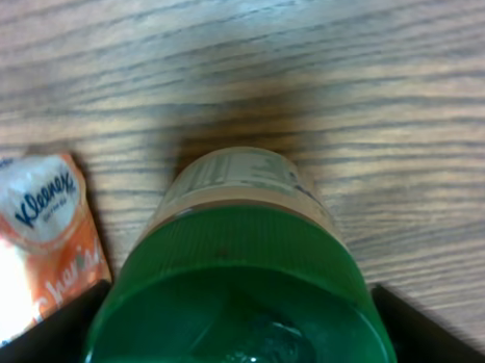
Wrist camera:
Which answer, left or right, is the true side of the gripper where the packet at (5, 232) sits in the camera view? Answer: left
Splitting the image down the middle, would the left piece hold more or less of the packet at (5, 232) than the right piece? Answer: more
